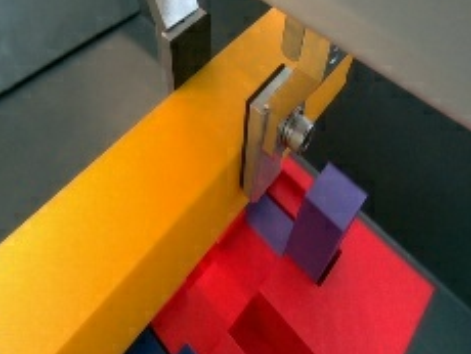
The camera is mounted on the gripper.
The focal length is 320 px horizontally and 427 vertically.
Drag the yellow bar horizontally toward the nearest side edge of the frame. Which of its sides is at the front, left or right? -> Left
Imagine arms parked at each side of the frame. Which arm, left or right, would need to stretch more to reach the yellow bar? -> Right
